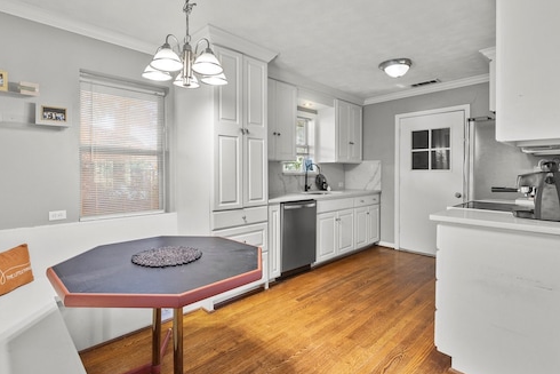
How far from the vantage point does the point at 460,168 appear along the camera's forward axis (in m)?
4.34

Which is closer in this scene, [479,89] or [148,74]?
[148,74]

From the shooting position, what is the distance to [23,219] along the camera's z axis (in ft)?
6.79

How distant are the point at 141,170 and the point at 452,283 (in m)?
2.57

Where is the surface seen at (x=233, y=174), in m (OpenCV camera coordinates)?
(-0.45, -0.13, 2.87)

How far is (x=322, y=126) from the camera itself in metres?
4.76

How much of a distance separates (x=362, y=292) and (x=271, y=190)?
1604 mm

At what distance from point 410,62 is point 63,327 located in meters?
3.85

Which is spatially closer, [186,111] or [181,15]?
[181,15]

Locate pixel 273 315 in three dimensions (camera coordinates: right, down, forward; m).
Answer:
(-0.07, 1.09, 2.70)

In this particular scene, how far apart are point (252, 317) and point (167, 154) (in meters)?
1.68

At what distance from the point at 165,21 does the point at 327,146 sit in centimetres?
298

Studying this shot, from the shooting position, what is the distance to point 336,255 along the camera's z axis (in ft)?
14.0

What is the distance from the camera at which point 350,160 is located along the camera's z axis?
5006mm

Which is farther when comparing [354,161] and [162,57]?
[354,161]

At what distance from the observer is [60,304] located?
6.29 feet

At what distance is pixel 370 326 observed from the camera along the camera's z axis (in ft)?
8.50

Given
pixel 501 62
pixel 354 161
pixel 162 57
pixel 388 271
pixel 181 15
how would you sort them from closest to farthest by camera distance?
1. pixel 162 57
2. pixel 501 62
3. pixel 181 15
4. pixel 388 271
5. pixel 354 161

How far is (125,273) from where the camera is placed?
1352 millimetres

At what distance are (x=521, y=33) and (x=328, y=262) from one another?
3170 mm

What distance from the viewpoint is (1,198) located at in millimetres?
1962

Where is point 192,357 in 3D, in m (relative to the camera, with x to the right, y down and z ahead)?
(-0.59, 1.12, 2.06)

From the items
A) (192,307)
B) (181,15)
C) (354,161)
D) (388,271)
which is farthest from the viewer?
(354,161)
